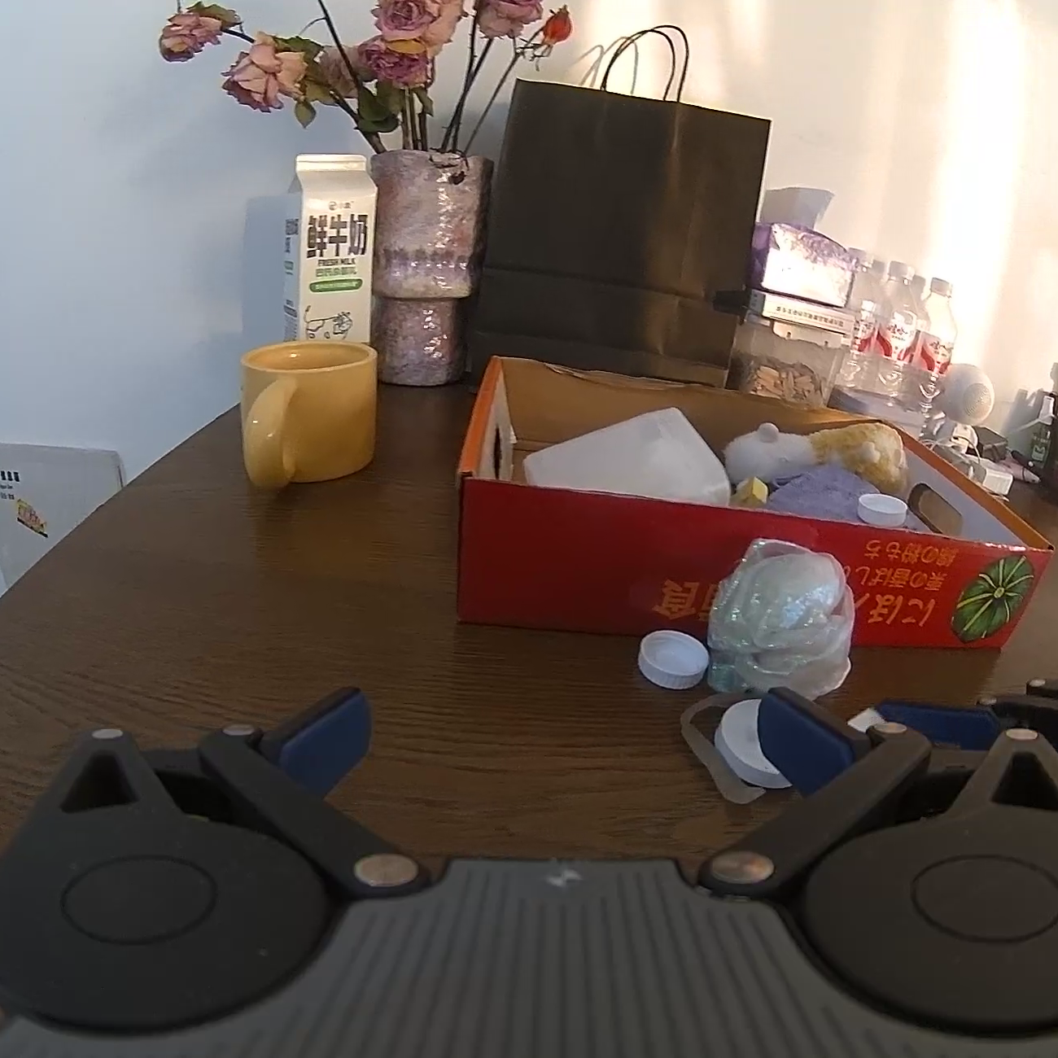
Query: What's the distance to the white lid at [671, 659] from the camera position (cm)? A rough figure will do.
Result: 25
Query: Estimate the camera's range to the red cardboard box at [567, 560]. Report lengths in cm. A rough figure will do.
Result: 25
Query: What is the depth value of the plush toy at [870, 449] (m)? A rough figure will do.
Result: 0.36
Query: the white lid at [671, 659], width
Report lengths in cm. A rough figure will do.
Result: 3
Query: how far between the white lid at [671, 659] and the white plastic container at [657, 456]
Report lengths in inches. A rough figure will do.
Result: 4
